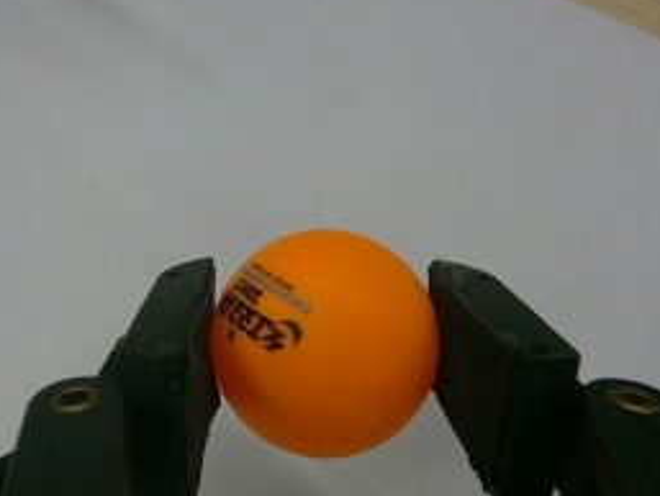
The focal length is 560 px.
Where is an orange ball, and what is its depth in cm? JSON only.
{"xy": [324, 335], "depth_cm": 8.3}
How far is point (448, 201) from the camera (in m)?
0.202
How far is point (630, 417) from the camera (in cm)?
6.5
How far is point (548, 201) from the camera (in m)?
0.203
